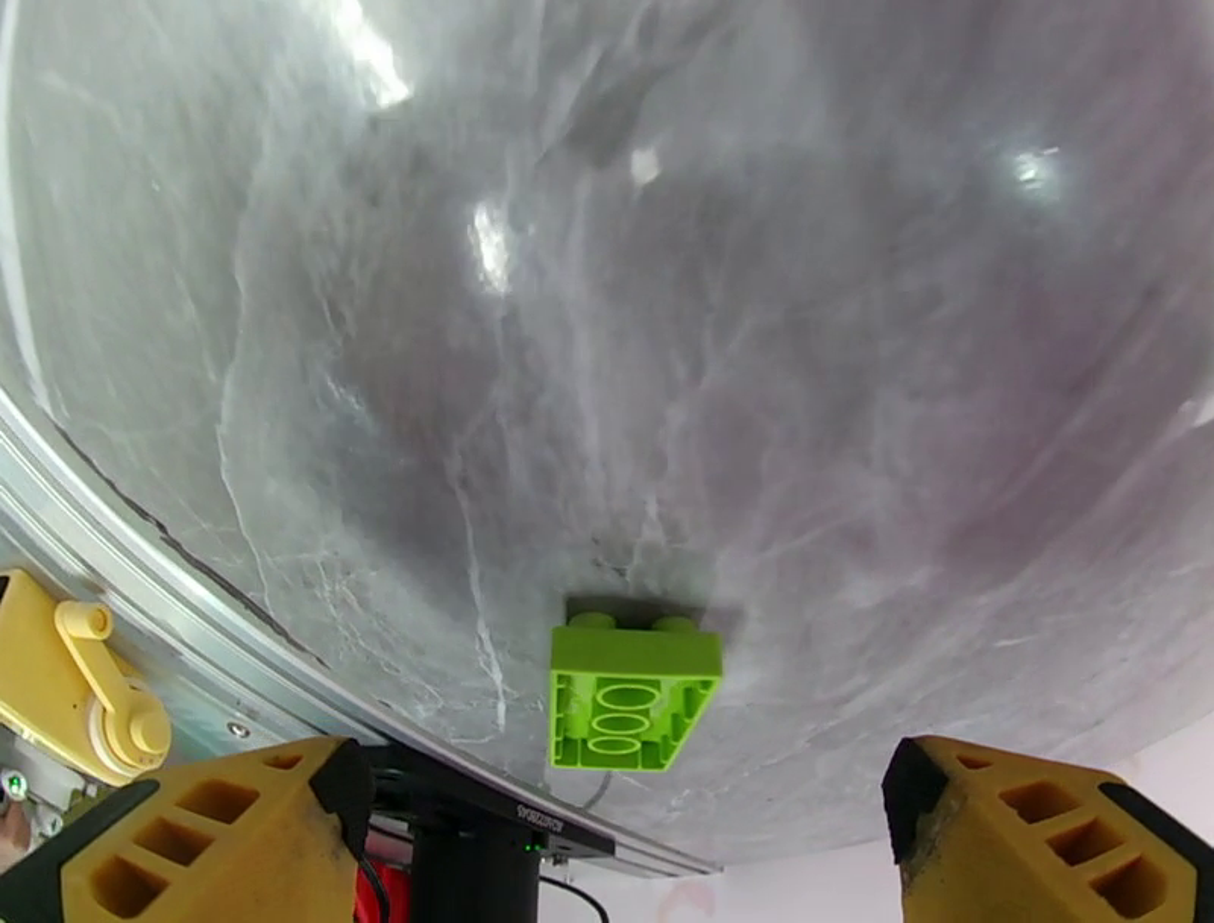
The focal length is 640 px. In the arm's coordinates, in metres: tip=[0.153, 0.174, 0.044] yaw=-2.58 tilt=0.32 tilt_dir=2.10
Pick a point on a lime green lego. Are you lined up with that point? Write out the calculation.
Lime green lego: at (629, 702)
Going straight down, the gripper lands at: (638, 623)
Gap right in the picture ≈ -0.002 m
Gap up in the picture ≈ -0.025 m
Picture right, in the arm's axes = (cos(yaw), sin(yaw)) = (cos(-2.58), sin(-2.58)) = (-0.846, -0.533)
Picture up, in the arm's axes = (-sin(yaw), cos(yaw)) = (0.533, -0.846)
Move = gap right * picture right + gap up * picture up = -0.002 * (-0.846, -0.533) + (-0.025) * (0.533, -0.846) = (-0.012, 0.022) m
Target = tip + move = (0.153, 0.174) + (-0.012, 0.022) = (0.141, 0.196) m
Length of the move = sqrt((-0.012)^2 + 0.022^2) = 0.025 m
Lined up (within 0.02 m)? 0.025 >= 0.02, so no
